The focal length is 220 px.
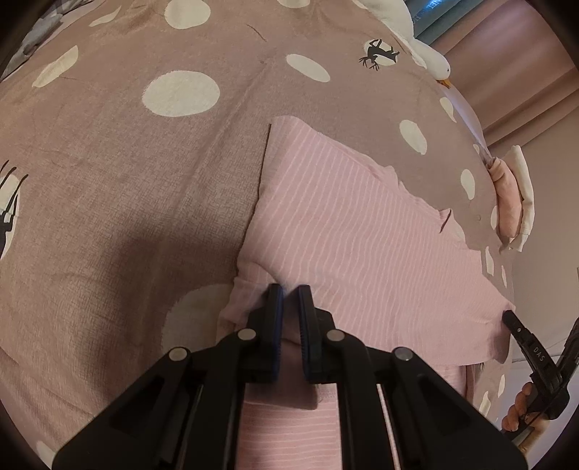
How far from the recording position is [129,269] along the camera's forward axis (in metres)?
0.090

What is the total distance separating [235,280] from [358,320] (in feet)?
0.263

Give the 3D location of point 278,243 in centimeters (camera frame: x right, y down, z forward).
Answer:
(-0.7, 0.4, 12.4)

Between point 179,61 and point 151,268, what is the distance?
199 mm

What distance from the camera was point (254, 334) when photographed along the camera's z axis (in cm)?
7.7

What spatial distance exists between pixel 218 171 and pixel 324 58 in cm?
27.5

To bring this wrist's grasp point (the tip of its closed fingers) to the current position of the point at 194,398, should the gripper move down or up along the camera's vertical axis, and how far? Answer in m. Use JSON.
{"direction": "down", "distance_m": 0.021}

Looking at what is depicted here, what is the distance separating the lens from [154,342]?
0.084 m

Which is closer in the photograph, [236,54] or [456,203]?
[236,54]

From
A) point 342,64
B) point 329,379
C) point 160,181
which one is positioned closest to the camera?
point 329,379

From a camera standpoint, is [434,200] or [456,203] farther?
[456,203]

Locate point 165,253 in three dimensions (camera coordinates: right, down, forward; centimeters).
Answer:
(-6.4, 0.8, 10.2)

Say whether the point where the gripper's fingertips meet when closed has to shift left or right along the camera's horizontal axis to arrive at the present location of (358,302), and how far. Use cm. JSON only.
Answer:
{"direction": "right", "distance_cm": 4.4}

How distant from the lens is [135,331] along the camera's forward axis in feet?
0.267

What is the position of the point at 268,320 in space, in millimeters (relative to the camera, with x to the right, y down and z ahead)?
(-9, 34, 85)

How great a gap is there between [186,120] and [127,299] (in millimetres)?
124

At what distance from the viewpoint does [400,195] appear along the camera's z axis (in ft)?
0.690

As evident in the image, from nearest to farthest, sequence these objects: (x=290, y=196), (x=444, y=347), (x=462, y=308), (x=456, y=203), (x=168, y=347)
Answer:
(x=168, y=347) → (x=290, y=196) → (x=444, y=347) → (x=462, y=308) → (x=456, y=203)

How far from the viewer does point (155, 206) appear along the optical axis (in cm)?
10.6

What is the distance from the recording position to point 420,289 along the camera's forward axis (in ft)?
0.580

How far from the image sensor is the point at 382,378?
0.064 m

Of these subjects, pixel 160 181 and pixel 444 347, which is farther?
pixel 444 347

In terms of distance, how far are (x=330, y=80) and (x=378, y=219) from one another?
0.207 m

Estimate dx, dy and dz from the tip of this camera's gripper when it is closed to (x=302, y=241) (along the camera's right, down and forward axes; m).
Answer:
(0.007, -0.032, 0.001)

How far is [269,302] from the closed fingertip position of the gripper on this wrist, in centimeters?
3.5

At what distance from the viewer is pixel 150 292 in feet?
0.301
